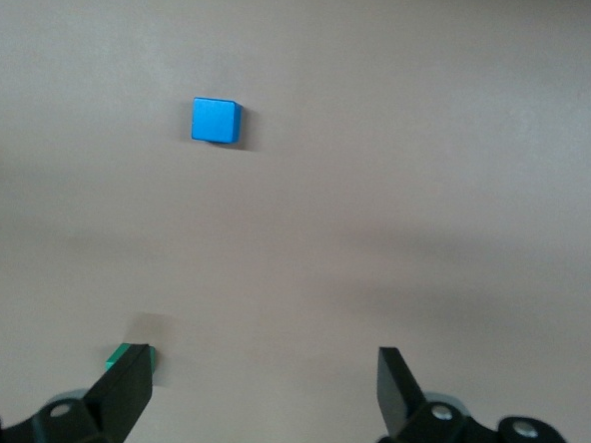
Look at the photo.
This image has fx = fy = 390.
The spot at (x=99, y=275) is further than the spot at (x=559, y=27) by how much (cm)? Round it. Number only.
8

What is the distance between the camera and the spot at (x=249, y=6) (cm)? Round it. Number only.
47

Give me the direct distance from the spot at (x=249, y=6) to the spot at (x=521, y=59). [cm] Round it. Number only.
35

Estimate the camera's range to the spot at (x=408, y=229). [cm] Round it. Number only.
53

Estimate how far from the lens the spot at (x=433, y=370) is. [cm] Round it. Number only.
58

